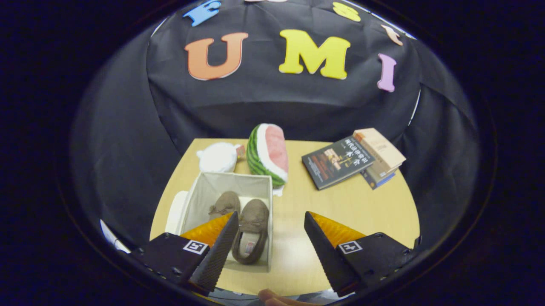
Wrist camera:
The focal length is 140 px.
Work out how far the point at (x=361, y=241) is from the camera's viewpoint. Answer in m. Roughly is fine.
0.06
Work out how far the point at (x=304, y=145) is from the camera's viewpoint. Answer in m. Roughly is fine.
0.68
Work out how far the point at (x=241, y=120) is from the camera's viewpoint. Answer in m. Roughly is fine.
0.71
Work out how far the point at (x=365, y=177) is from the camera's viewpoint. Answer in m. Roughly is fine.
0.51
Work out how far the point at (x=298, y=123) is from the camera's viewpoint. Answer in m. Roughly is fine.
0.73
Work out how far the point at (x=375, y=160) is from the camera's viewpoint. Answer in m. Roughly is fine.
0.46
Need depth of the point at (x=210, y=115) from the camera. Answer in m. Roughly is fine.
0.67
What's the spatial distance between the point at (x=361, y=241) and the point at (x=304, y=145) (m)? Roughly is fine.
0.64
